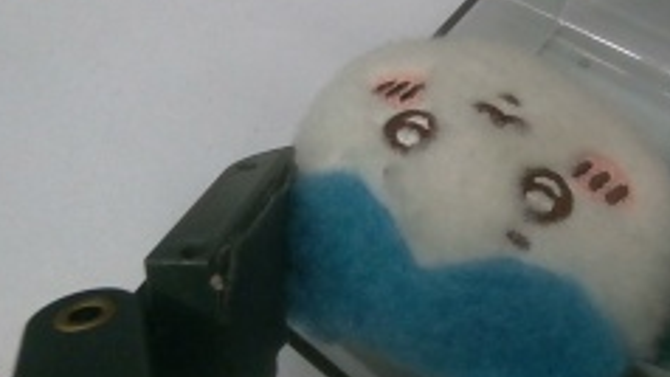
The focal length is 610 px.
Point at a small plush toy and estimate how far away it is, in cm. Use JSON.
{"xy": [491, 223], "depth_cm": 6.7}
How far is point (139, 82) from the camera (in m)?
0.186
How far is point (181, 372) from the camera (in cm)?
6.7
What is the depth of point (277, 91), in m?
0.179
